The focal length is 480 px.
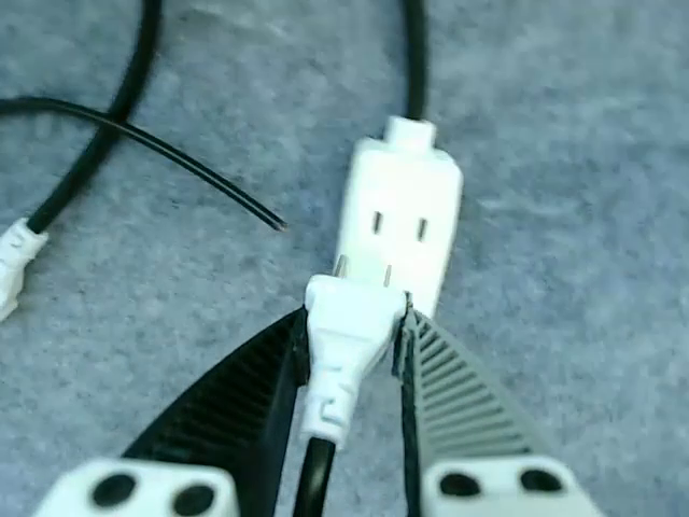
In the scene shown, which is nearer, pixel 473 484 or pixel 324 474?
pixel 473 484

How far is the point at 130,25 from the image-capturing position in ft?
0.43

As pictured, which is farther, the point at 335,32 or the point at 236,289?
the point at 236,289

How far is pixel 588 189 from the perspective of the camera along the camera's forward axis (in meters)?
0.14

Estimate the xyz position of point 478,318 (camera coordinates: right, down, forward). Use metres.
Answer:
(0.046, 0.020, 0.166)

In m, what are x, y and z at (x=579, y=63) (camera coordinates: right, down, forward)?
(0.063, -0.052, 0.130)

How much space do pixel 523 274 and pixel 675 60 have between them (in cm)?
7.1

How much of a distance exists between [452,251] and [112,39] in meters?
0.12

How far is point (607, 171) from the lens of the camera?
142mm

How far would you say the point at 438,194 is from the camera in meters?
0.13

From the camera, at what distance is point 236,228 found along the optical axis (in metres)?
0.15

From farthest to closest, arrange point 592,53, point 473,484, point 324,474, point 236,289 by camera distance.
point 236,289 → point 592,53 → point 324,474 → point 473,484

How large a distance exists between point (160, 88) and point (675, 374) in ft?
0.64

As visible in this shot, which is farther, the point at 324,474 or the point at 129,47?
the point at 129,47

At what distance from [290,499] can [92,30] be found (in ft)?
0.61

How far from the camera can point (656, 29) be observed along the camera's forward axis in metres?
0.13

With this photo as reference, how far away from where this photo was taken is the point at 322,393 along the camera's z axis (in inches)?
4.53

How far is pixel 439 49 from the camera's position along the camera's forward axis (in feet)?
0.43

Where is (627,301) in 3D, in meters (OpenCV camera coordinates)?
(0.093, 0.014, 0.160)

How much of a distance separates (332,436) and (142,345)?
0.10m

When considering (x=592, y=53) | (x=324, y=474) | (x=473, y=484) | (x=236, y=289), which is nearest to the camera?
(x=473, y=484)

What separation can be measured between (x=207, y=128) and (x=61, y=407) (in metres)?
0.13

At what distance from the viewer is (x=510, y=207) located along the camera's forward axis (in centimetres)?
14.8
